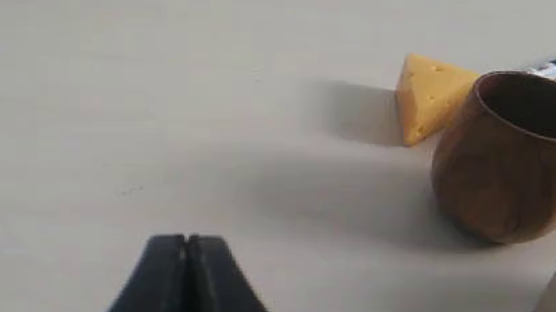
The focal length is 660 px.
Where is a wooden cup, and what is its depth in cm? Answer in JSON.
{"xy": [518, 156], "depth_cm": 33.1}
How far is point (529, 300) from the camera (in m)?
0.335
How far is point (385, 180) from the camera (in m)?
0.406
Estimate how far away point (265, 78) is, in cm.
49.2
